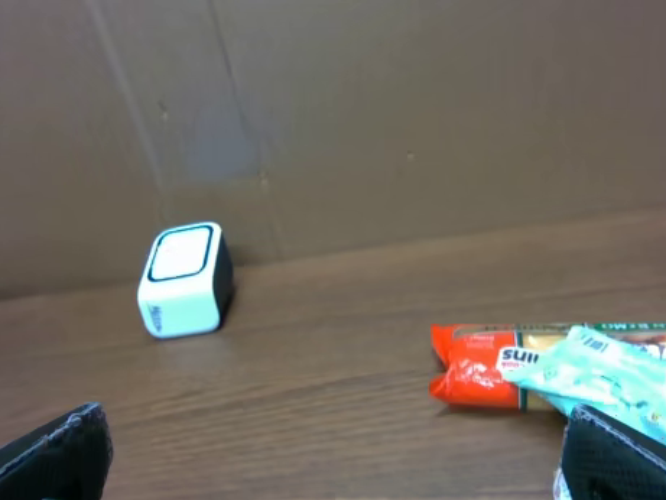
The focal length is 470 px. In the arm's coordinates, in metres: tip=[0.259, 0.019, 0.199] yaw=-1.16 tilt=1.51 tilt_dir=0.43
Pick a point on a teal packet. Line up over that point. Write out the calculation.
Teal packet: pixel (642, 383)
Where the gripper would land: below the image
Error right in the image ≈ 0.157 m
Error up in the image ≈ 0.148 m
Image right, in the arm's axes = (cos(yaw), sin(yaw)) = (cos(-1.16), sin(-1.16)) = (0.399, -0.917)
Image up, in the arm's axes = (-sin(yaw), cos(yaw)) = (0.917, 0.399)
Move = error right · image right + error up · image up = 0.157 · (0.399, -0.917) + 0.148 · (0.917, 0.399) = (0.198, -0.085) m
New position = tip + move = (0.259, 0.019) + (0.198, -0.085) = (0.457, -0.066) m
Distance to move = √(0.198² + (-0.085)²) = 0.215 m
Already lined up (within 0.02 m)? 0.215 ≥ 0.02, so no
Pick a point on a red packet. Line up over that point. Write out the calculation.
Red packet: pixel (483, 360)
Where the gripper would land: below the image
Error right in the image ≈ 0.076 m
Error up in the image ≈ 0.207 m
Image right, in the arm's axes = (cos(yaw), sin(yaw)) = (cos(-1.16), sin(-1.16)) = (0.399, -0.917)
Image up, in the arm's axes = (-sin(yaw), cos(yaw)) = (0.917, 0.399)
Move = error right · image right + error up · image up = 0.076 · (0.399, -0.917) + 0.207 · (0.917, 0.399) = (0.220, 0.013) m
New position = tip + move = (0.259, 0.019) + (0.220, 0.013) = (0.479, 0.032) m
Distance to move = √(0.220² + 0.013²) = 0.220 m
Already lined up (within 0.02 m)? 0.220 ≥ 0.02, so no
